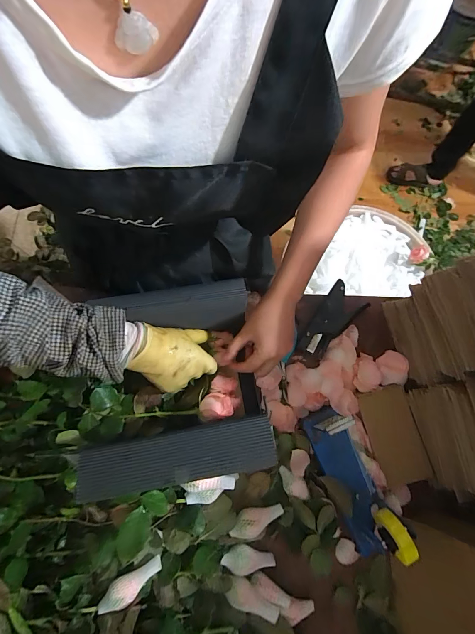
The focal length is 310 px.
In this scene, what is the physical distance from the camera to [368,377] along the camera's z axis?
0.540 m

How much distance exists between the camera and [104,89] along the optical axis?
19.3 centimetres

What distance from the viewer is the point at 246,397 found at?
514 mm

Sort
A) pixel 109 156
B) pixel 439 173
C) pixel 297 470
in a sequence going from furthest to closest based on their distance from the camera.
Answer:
pixel 439 173
pixel 297 470
pixel 109 156

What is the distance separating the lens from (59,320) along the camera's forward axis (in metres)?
0.347

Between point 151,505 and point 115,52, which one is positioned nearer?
point 115,52

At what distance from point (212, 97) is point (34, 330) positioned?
28.3cm

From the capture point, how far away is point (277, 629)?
1.359ft

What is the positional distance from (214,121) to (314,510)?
519 millimetres

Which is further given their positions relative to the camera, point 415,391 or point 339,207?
point 415,391

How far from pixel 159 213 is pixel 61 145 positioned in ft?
0.265

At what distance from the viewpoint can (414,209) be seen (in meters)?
1.638

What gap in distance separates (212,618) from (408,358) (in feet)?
1.563

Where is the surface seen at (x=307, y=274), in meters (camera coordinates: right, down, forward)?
(0.100, -0.061, 0.448)

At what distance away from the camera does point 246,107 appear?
8.53 inches

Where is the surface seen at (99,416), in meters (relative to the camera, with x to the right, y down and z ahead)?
(-0.198, 0.144, 0.449)

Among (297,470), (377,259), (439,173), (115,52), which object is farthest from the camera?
(439,173)

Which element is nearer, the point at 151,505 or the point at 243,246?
the point at 151,505

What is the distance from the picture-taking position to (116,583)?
38.6 cm

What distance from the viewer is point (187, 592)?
0.412 meters

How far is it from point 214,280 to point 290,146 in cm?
27.5

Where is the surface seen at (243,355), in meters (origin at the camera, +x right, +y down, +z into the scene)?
(0.010, 0.062, 0.503)

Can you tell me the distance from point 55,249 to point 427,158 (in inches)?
74.82
